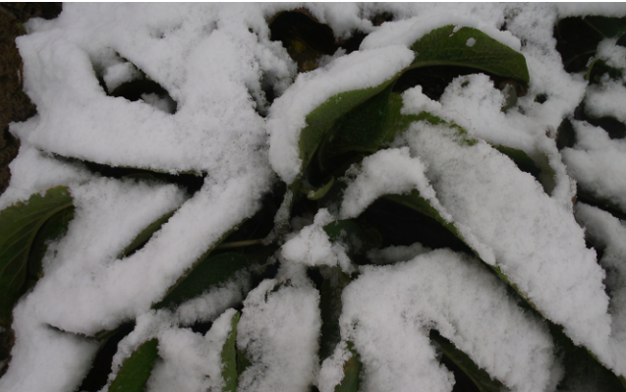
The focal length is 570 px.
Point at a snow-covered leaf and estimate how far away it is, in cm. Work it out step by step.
Position in the image: (469, 52)
Opposite edges: (415, 42), (525, 64)
Apparent span = √((525 - 415)² + (64 - 42)²) = 112 px
Physical span ≈ 5.8 cm
Distance from the camera = focal length · physical span / apparent span = 570 · 5.8 / 112 = 29.5 cm
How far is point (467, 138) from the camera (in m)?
0.268
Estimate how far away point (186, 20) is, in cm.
32.6
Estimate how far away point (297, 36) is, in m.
0.340
